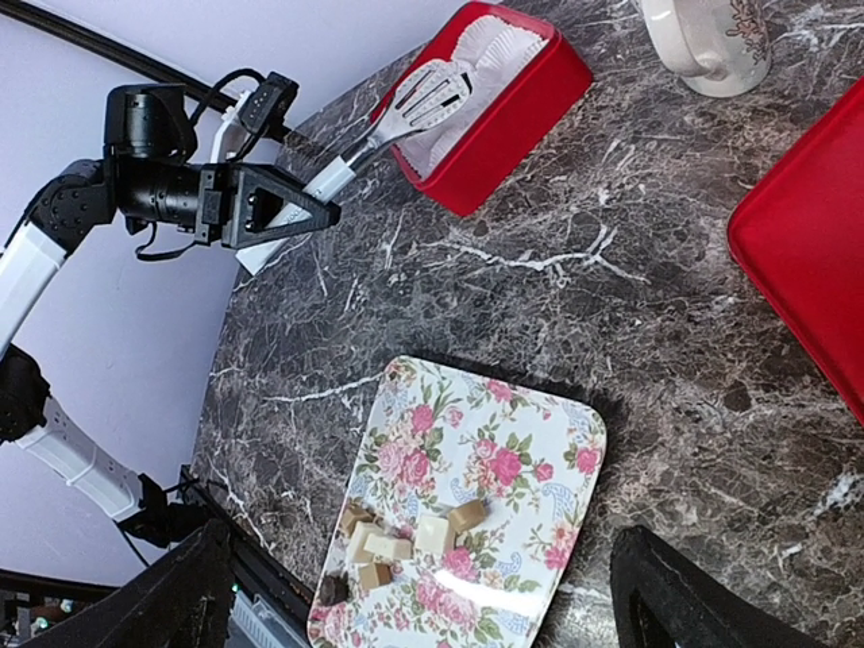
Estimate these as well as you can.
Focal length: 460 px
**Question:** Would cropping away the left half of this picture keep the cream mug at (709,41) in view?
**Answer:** yes

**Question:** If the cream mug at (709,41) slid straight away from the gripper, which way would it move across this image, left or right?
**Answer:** right

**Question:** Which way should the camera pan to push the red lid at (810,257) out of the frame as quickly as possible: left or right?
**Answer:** left

